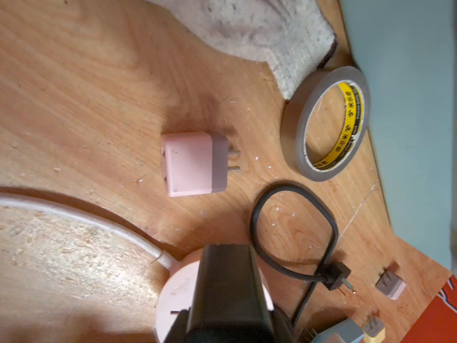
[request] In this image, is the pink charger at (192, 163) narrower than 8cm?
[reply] Yes.
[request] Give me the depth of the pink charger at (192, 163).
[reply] About 15.7cm.
